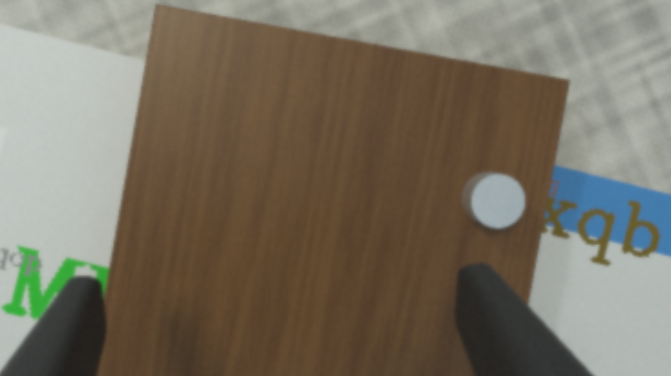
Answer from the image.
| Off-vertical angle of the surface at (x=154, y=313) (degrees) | 90° |
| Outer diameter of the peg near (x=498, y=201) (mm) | 15 millimeters |
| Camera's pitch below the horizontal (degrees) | 82° |
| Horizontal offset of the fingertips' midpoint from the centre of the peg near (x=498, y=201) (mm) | 66 millimeters |
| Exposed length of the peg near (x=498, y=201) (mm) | 10 millimeters |
